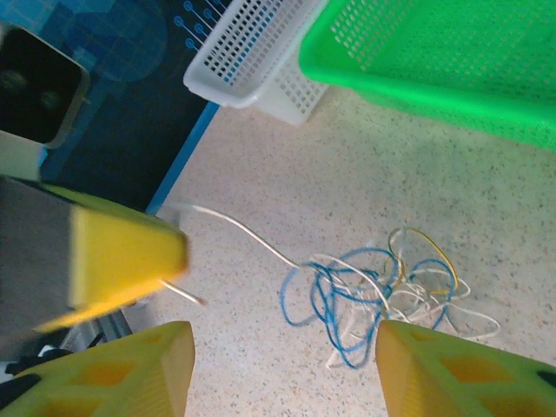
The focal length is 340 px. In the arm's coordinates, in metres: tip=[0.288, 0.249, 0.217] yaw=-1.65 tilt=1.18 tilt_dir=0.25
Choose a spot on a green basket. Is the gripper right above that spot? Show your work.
Green basket: at (464, 62)
Spot straight below the gripper: (476, 399)
Error right in the picture ≈ 0.083 m (as if seen from straight overhead; perspective puts the point's pixel left of the landing spot)
Error up in the picture ≈ 0.287 m
Picture right, in the arm's axes = (cos(yaw), sin(yaw)) = (cos(-1.65), sin(-1.65)) = (-0.079, -0.997)
Picture up, in the arm's axes = (-sin(yaw), cos(yaw)) = (0.997, -0.079)
Move = error right × picture right + error up × picture up = 0.083 × (-0.079, -0.997) + 0.287 × (0.997, -0.079) = (0.280, -0.105) m
New position = tip + move = (0.288, 0.249) + (0.280, -0.105) = (0.568, 0.144) m
Distance to move = √(0.280² + (-0.105)²) = 0.299 m
Lined up (within 0.02 m)? 0.299 ≥ 0.02, so no
